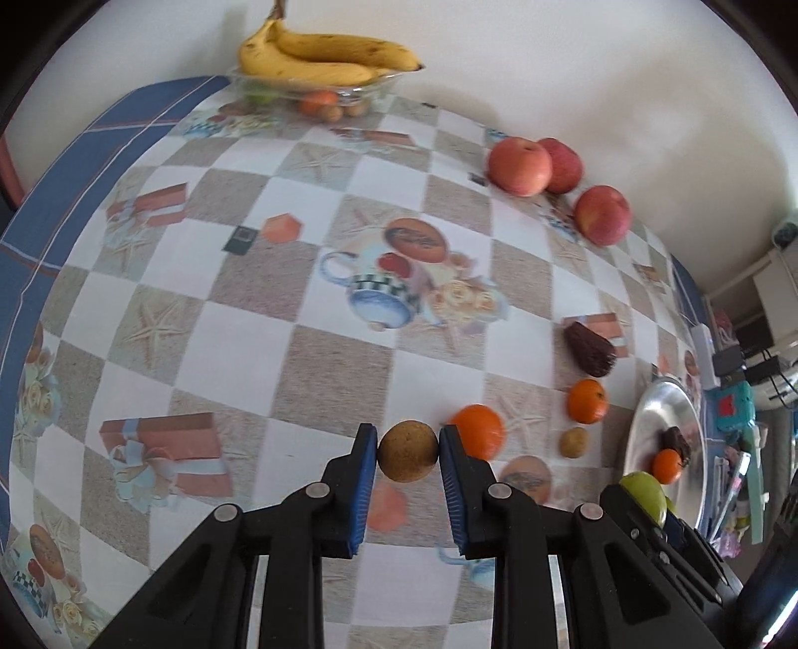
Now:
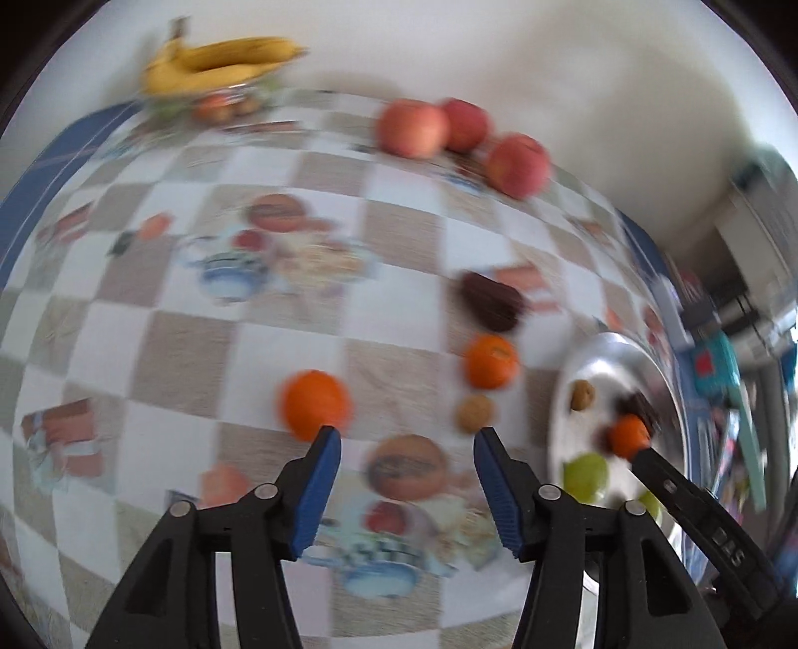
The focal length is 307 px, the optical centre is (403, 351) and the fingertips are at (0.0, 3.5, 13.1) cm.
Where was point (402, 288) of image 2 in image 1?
[525, 330]
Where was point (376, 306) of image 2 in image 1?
[508, 345]
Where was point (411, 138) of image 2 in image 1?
[525, 179]
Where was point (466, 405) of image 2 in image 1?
[569, 434]
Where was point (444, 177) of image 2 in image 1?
[547, 220]
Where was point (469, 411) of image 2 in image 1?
[571, 440]
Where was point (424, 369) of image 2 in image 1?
[540, 403]
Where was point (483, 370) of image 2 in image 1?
[583, 408]
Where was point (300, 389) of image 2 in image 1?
[473, 423]
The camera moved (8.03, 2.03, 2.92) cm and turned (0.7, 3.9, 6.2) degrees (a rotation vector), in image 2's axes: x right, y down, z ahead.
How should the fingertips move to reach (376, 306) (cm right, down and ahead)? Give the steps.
In image 1: (508, 345)
Lens distortion: small
With the camera's turn undone = (508, 345) rotated by (-0.7, -3.9, -6.2) degrees = (484, 339)
Disparity in x = 484 - 376 = 108 px
Pixels from centre = 484 - 403 = 81 px
Depth = (focal length * move right - pixels from centre * move ahead) / disparity = (307 * 8.03 - 81 * 2.92) / 108 = (2465.21 - 236.52) / 108 = 2228.69 / 108 = 20.6 cm
Right of the camera = (x - centre x) * depth / focal length = (376 - 403) * 20.6 / 307 = -1.8 cm
Down from the camera = (y - centre y) * depth / focal length = (306 - 351) * 20.6 / 307 = -3.0 cm
From the fingertips = (right, down, depth) - fingertips = (-1.8, -3.0, 20.6) - (0.0, 3.5, 13.1) = (-1.8, -6.5, 7.5) cm
Between the fingers? no
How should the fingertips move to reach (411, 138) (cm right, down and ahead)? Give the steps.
In image 1: (525, 179)
Lens distortion: too large to triangulate
Depth by eye: about 24.3 cm
Right of the camera: about 0.7 cm
Down from the camera: about -20.5 cm
From the fingertips = (right, down, depth) - fingertips = (0.7, -20.5, 24.3) - (0.0, 3.5, 13.1) = (0.7, -24.0, 11.2) cm
Between the fingers? no
